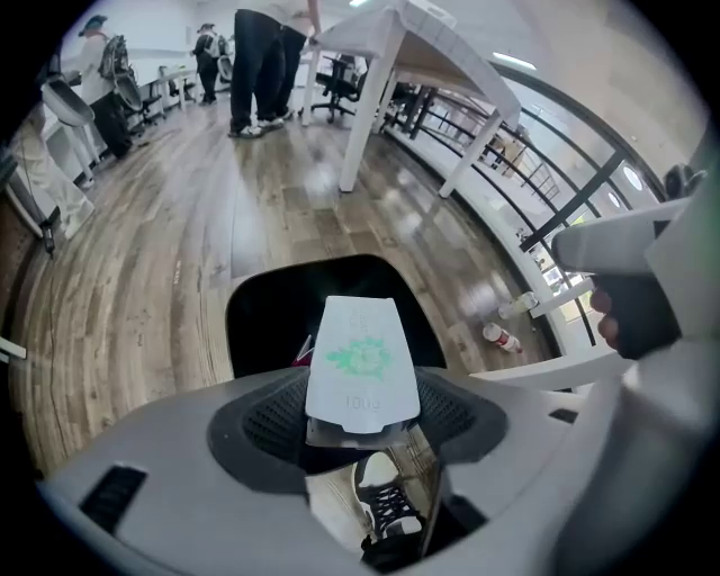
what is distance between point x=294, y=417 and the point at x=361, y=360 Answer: ~1.9 inches
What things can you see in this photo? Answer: There is a white box with a green print held in a gripper, a white table, a wood-plank floor, people standing, chairs, a black railing, bottles on the floor and a sneaker.
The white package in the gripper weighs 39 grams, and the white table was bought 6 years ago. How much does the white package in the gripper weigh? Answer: The white package weighs 39 grams.
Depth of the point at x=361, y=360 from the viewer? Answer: ~3.7 inches
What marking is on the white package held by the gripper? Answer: A green printed design
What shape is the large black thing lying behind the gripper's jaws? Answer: It is roughly a rectangle with rounded corners.
